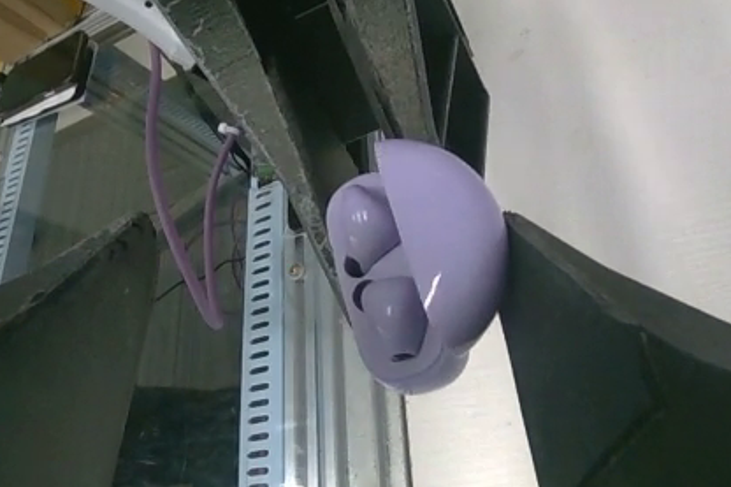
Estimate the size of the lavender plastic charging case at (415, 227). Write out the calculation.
Physical size ≈ 4.9 cm
Edges: (397, 142), (450, 380)
Size in the image = √((450 − 397)² + (380 − 142)²) = 244 px
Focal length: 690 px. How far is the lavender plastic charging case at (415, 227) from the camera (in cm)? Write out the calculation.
Distance = focal length × physical size / size in the image = 690 × 4.9 / 244 = 13.9 cm
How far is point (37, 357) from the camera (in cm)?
8.8
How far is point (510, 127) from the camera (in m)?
0.467
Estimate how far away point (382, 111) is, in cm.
16.6
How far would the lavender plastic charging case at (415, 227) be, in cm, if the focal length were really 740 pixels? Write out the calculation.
Distance = focal length × physical size / size in the image = 740 × 4.9 / 244 = 14.9 cm
